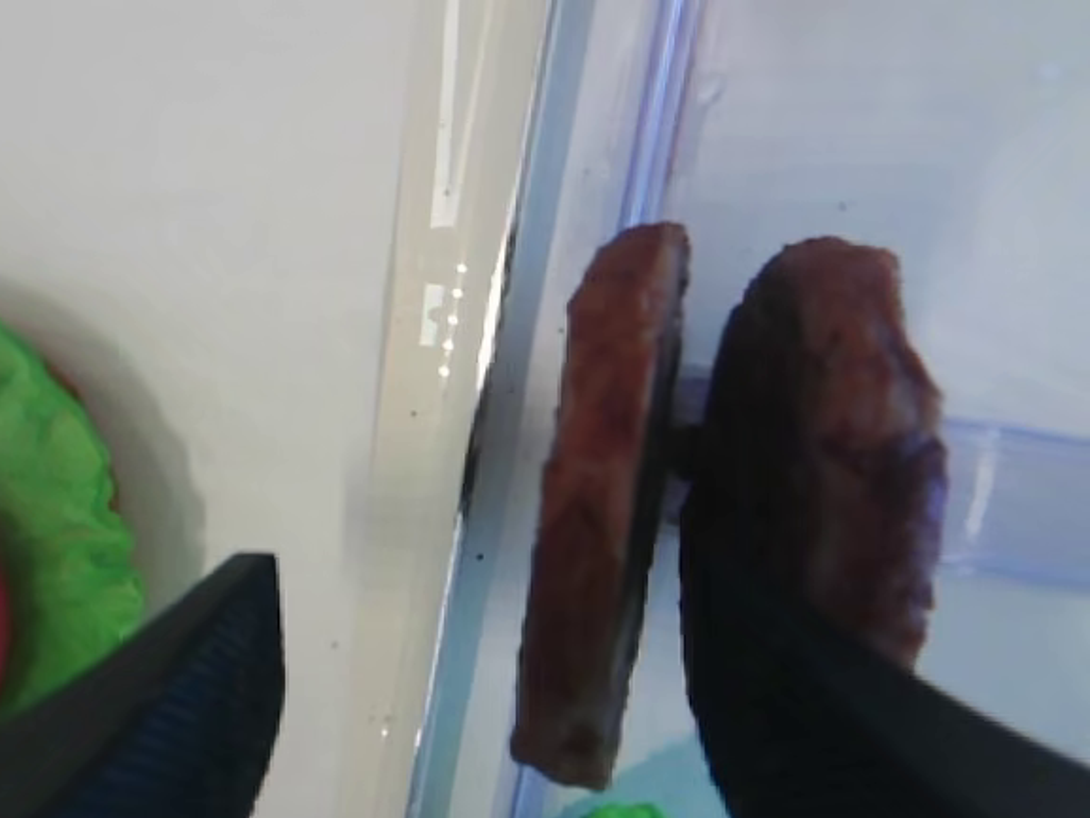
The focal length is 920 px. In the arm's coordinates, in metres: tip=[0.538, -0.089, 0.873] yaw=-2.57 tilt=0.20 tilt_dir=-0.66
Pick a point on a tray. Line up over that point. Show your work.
Tray: at (1024, 503)
Where the gripper would land: (511, 462)
Offset right in the image ≈ 0.114 m
Offset up in the image ≈ -0.008 m
Image right, in the arm's axes = (cos(yaw), sin(yaw)) = (cos(-2.57), sin(-2.57)) = (-0.841, -0.541)
Image up, in the arm's axes = (-sin(yaw), cos(yaw)) = (0.541, -0.841)
Move = offset right × image right + offset up × image up = 0.114 × (-0.841, -0.541) + (-0.008) × (0.541, -0.841) = (-0.100, -0.055) m
Target = tip + move = (0.538, -0.089) + (-0.100, -0.055) = (0.438, -0.144) m
Length of the move = √((-0.100)² + (-0.055)²) = 0.114 m
Lined up to begin with (within 0.02 m)? 0.114 ≥ 0.02, so no
